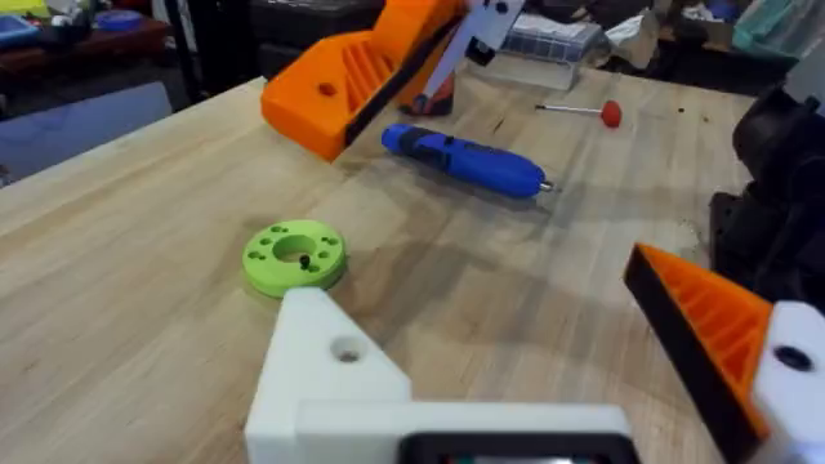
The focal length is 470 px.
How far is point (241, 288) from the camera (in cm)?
40.3
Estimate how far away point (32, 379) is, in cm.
32.6
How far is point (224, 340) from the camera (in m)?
0.358
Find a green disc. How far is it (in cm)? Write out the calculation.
Location: (293, 251)
Edge pixels: (243, 267), (343, 247)
Apparent size = √((343 - 243)² + (267 - 247)²) = 102 px
Actual size ≈ 8.6 cm
Depth = focal length · actual size / apparent size = 470 · 8.6 / 102 = 39.6 cm
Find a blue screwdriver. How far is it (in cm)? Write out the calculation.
Location: (485, 166)
Edge pixels: (384, 132), (554, 189)
Apparent size = √((554 - 384)² + (189 - 132)²) = 179 px
Actual size ≈ 21.5 cm
Depth = focal length · actual size / apparent size = 470 · 21.5 / 179 = 56.5 cm
